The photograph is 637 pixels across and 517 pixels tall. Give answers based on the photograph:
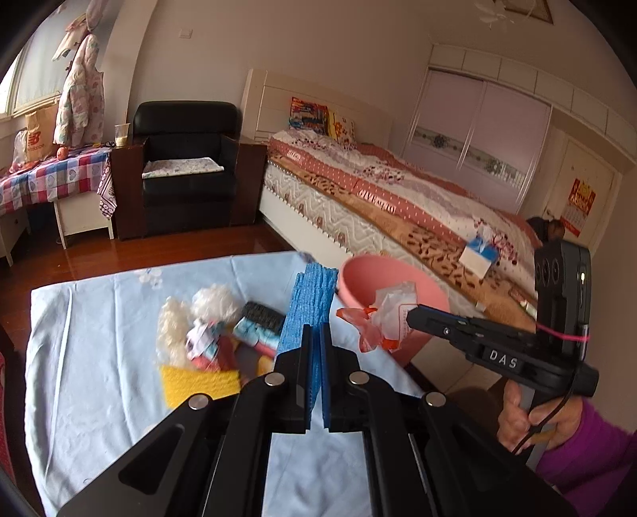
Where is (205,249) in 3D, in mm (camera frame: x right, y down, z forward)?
(-613, -117, 1252)

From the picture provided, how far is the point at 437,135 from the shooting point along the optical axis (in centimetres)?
255.8

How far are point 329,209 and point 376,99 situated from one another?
2.132m

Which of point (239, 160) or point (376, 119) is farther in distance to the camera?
point (376, 119)

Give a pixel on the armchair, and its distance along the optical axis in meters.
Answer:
(189, 188), 1.158 meters

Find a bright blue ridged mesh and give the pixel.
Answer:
[311, 302]

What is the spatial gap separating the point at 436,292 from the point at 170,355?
0.478 m

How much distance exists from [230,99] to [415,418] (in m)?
2.172

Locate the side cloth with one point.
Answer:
(52, 177)

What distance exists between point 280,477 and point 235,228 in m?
1.494

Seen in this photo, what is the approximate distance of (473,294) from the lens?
23.70 inches

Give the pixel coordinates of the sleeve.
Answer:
(589, 449)

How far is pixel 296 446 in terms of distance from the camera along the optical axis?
0.206m

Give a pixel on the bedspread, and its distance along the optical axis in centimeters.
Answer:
(398,186), 92.5 centimeters

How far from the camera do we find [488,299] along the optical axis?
1.877 feet

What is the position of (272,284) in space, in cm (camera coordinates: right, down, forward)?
(-7.4, 2.4, 40.8)

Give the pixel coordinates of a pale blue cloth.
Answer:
(99, 358)

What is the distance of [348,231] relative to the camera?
98.2 centimetres

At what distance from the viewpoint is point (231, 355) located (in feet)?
0.777

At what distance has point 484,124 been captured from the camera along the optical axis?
2002mm

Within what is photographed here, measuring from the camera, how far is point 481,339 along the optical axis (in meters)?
0.129

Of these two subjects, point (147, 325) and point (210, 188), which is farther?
point (210, 188)

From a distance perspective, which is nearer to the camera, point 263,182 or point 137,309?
point 137,309
